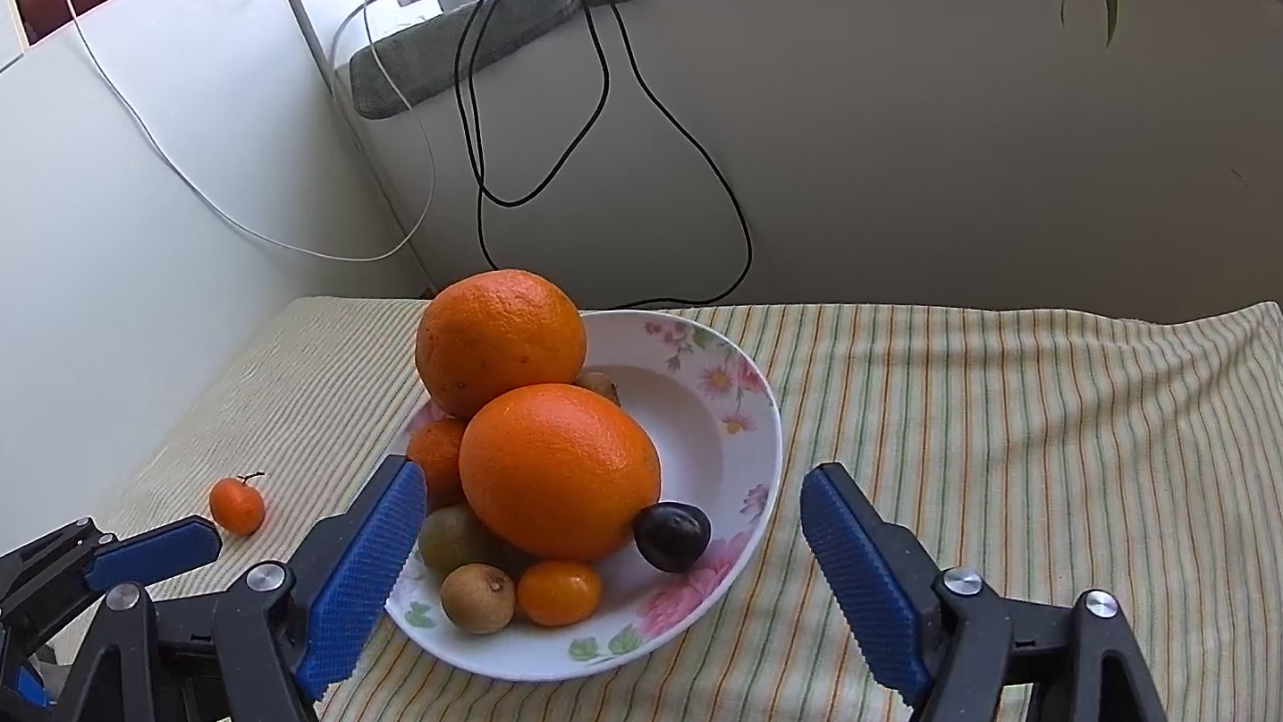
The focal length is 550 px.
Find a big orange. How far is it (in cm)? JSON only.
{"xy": [558, 471], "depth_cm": 17.0}
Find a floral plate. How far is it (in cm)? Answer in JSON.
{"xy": [696, 394], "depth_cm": 23.4}
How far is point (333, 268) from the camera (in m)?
0.58
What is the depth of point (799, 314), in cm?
27.7
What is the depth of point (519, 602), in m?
0.17
